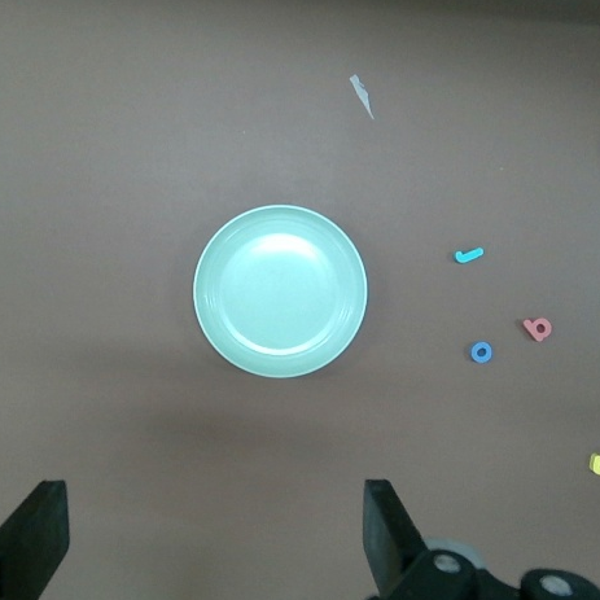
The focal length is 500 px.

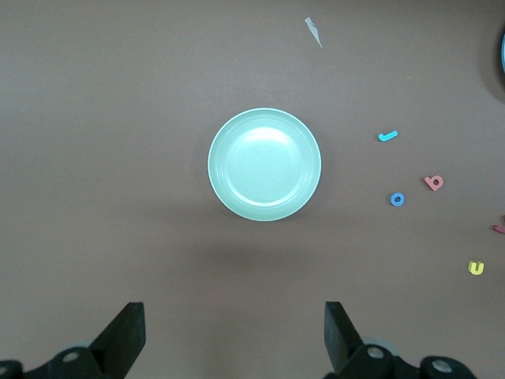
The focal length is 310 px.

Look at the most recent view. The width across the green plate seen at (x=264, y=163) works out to 199 millimetres.
